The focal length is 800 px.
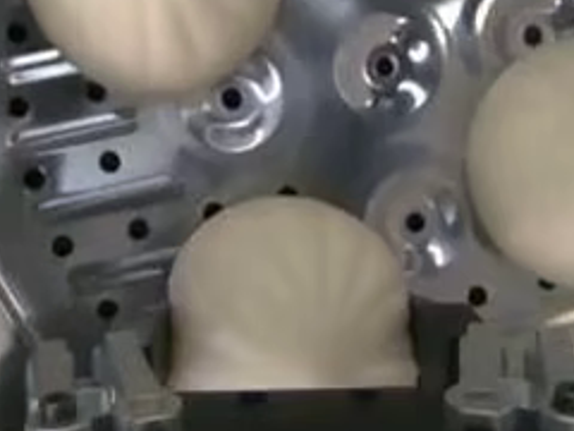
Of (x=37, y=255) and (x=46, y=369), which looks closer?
(x=46, y=369)

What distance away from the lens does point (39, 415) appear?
0.15m

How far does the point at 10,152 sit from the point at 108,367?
8.7 centimetres

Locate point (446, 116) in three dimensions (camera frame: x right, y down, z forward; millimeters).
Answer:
(48, -31, 242)

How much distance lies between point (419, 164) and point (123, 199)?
0.295 ft

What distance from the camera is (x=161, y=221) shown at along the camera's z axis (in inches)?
9.38

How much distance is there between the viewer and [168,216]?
23.9 cm

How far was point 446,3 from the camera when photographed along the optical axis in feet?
0.78

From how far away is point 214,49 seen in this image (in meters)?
0.21

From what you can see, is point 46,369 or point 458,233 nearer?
point 46,369

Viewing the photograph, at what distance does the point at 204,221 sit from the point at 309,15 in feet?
0.23

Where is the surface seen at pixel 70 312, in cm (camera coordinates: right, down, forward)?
(-6.7, 3.0, 24.8)

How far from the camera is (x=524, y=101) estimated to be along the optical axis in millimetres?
227

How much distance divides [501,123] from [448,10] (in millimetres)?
38

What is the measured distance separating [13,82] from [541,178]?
154 mm

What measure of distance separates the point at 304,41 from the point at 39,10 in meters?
0.08

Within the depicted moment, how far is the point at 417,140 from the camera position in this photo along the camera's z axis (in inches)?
9.51

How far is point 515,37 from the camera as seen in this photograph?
0.782 ft

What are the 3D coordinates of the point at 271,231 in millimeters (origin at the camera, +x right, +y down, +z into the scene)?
(-5, 4, 240)

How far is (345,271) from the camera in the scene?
24.0cm
